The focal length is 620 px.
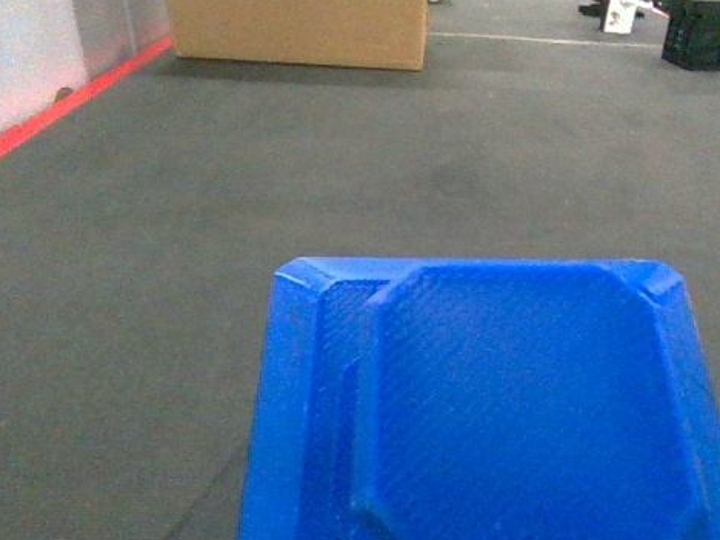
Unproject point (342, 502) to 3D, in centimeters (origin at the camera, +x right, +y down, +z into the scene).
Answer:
(-0.2, 2.4, 6.6)

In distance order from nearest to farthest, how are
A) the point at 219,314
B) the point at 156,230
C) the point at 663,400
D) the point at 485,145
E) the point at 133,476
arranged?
the point at 663,400, the point at 133,476, the point at 219,314, the point at 156,230, the point at 485,145

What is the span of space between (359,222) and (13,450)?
35.4 cm

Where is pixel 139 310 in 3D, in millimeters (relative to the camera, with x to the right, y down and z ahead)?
(-169, 31, 493)

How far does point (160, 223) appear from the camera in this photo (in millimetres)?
619

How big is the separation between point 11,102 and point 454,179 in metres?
0.599

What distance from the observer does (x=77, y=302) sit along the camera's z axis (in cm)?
50.4

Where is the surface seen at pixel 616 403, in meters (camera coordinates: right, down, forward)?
(0.026, 0.014, 0.062)

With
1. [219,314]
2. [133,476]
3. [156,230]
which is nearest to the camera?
[133,476]

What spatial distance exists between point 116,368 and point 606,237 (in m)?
0.452

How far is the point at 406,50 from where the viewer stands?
1.114 m

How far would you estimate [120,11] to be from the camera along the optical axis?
3.807 ft

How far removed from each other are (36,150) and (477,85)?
26.86 inches

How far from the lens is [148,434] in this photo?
1.260 ft

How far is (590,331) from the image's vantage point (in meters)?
0.066

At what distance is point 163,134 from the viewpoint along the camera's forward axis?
83.4cm

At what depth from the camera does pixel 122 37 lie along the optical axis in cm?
117.1

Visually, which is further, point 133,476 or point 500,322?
point 133,476

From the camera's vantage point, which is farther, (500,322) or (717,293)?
(717,293)

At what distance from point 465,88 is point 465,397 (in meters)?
1.053

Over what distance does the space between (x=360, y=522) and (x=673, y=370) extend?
0.117 feet

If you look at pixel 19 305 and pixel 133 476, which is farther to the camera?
pixel 19 305

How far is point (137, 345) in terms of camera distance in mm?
457
